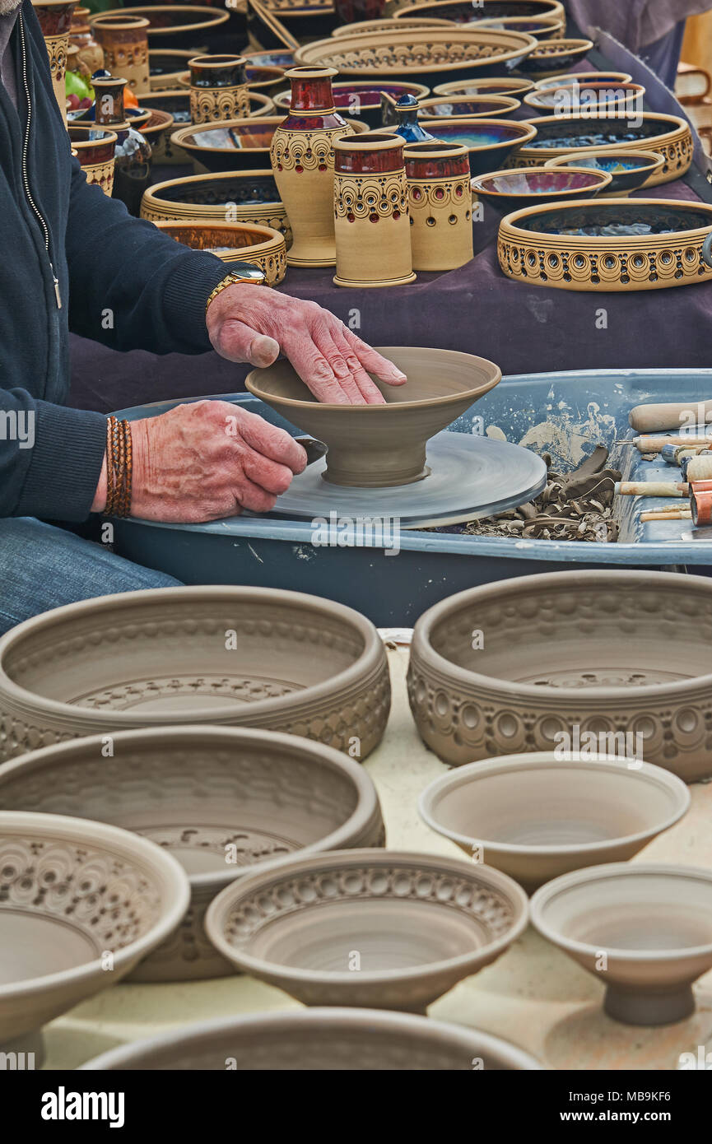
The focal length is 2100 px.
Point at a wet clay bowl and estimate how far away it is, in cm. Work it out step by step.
Location: (318, 1046)
Endpoints: (81, 1067), (535, 1059)
Span in pixels = √((535 - 81)² + (1067 - 1059)²) = 454 px
Actual span ≈ 25.7 cm
Distance = focal length × actual span / span in pixels = 2100 × 25.7 / 454 = 118.9 cm
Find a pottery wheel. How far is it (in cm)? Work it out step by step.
Location: (433, 496)
Endpoints: (272, 510), (545, 469)
Span in pixels = √((545 - 272)² + (510 - 469)²) = 276 px
Actual span ≈ 24.5 cm
Distance = focal length × actual span / span in pixels = 2100 × 24.5 / 276 = 186.4 cm
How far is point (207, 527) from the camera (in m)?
1.80
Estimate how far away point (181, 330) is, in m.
2.09
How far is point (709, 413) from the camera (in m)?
2.05
